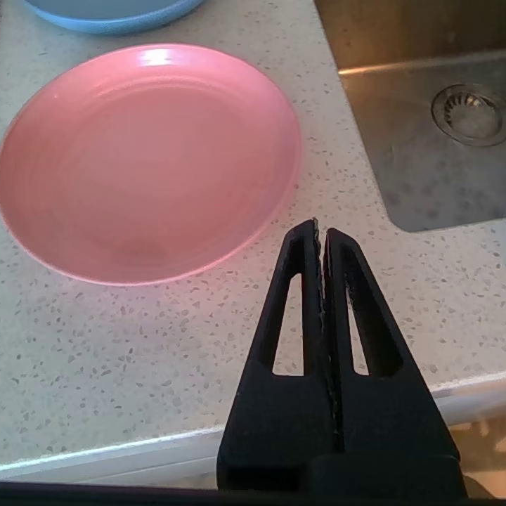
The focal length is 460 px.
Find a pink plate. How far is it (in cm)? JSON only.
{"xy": [150, 155], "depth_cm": 34.6}
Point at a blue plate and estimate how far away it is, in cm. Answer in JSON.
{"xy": [103, 23], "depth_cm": 38.2}
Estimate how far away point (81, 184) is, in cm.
33.2
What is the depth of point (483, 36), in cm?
62.6
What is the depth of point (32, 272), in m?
0.301
